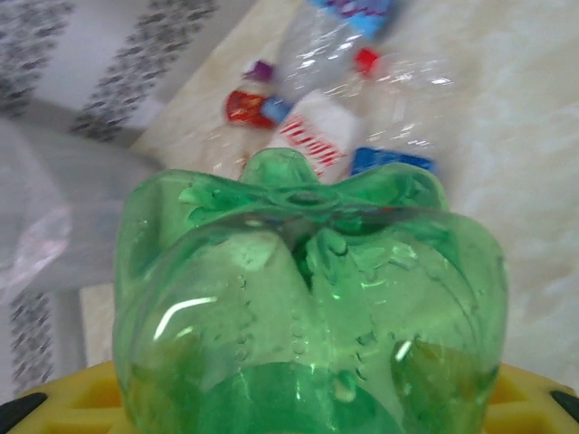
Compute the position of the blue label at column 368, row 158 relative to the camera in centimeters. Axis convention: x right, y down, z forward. (5.9, -4.7, 26.8)
